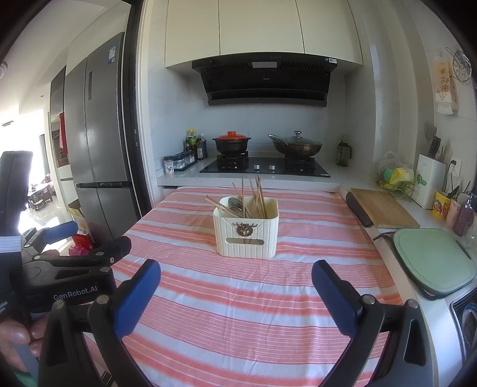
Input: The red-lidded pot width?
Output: Around 205mm, I'd say.
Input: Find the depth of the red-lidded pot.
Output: 1093mm.
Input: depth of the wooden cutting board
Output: 532mm, roughly.
